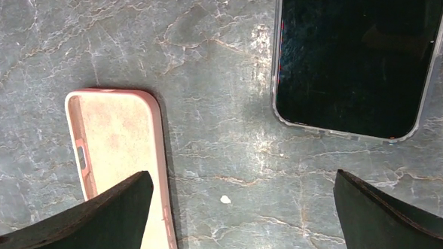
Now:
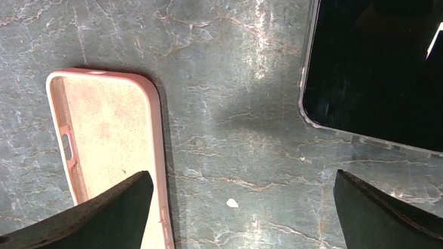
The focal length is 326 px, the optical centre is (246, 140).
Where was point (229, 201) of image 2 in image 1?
[222, 198]
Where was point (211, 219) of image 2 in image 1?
[208, 216]
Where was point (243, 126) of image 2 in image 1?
[231, 129]
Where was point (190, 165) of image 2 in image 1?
[188, 168]
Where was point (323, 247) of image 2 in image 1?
[306, 235]
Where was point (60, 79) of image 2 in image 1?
[76, 98]
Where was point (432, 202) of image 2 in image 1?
[392, 185]
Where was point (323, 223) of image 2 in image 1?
[304, 212]
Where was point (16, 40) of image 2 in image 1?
[39, 68]
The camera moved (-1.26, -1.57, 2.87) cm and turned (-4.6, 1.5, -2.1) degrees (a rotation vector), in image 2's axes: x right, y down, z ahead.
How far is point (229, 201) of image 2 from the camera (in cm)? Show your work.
Match in image 1: (222, 198)
Lens distortion: small
Without the rotation = (222, 198) rotated by (4.6, -1.5, 2.1) degrees = (212, 170)
Parallax in y = 170 − 201 = -31 px
Pixels from centre = 170 − 140 = 30 px
Depth = (focal length × move down − pixels from centre × move ahead) / parallax = (326 × (-1.57) − 30 × 2.87) / (-31) = (-511.82 − 86.1) / (-31) = -597.92 / (-31) = 19.3 cm
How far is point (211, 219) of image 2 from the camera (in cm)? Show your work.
Match in image 1: (208, 216)
Lens distortion: small
Without the rotation = (208, 216) rotated by (4.6, -1.5, 2.1) degrees = (198, 188)
Parallax in y = 188 − 219 = -31 px
Pixels from centre = 188 − 140 = 48 px
Depth = (focal length × move down − pixels from centre × move ahead) / parallax = (326 × (-1.57) − 48 × 2.87) / (-31) = (-511.82 − 137.76) / (-31) = -649.58 / (-31) = 21.0 cm
